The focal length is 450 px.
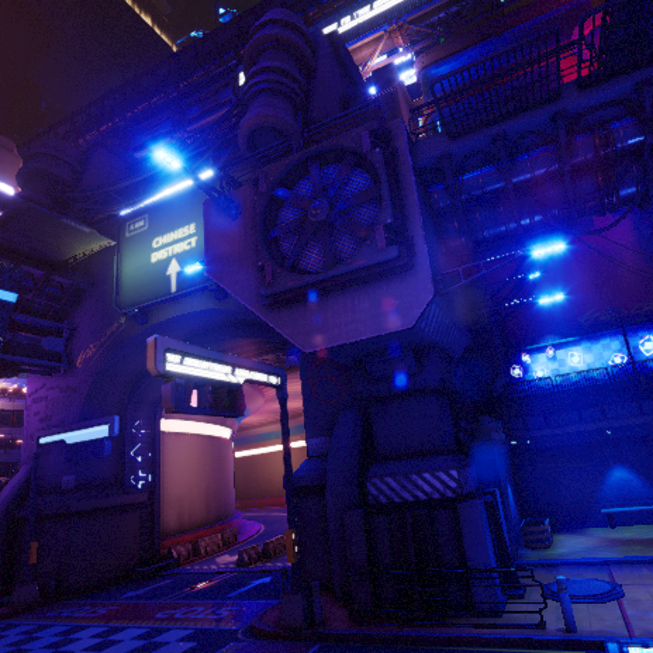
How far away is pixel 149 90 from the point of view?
51761 millimetres

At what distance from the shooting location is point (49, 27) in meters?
69.6

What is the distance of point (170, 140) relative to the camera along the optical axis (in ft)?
160

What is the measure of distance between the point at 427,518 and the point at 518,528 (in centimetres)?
917

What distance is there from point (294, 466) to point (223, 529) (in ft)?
101

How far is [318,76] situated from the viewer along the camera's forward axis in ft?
71.0

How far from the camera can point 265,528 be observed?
1537 inches

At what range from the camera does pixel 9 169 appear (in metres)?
49.6

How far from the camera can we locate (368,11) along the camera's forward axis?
39899mm

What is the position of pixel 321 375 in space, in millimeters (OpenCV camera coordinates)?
(-148, 1944, 17981)

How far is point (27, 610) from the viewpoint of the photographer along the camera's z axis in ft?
63.4

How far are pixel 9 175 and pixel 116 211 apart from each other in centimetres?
3537

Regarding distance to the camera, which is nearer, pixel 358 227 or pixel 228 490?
pixel 358 227

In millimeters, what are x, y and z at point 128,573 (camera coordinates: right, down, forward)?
(-10038, 12642, 23467)

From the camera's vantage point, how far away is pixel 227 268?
1472cm

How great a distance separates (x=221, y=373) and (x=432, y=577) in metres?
7.77

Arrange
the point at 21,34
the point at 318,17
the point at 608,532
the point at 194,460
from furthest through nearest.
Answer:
the point at 21,34, the point at 318,17, the point at 194,460, the point at 608,532

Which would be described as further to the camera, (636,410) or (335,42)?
(335,42)

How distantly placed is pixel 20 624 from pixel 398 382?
17.0m

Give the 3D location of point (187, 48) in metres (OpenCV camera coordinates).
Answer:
(-14.13, -28.62, 47.64)

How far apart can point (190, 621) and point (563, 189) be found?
58.4ft

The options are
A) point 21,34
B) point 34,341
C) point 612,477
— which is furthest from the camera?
point 21,34

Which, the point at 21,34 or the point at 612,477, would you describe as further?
the point at 21,34
